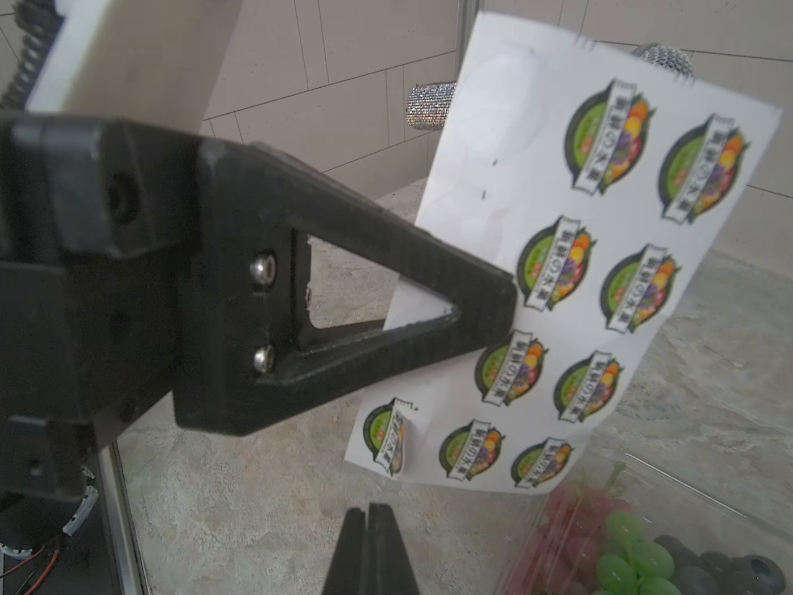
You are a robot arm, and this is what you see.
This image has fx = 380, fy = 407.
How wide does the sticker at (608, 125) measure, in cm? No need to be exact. Approx. 2 centimetres
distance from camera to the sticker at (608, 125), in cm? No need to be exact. Approx. 9 centimetres
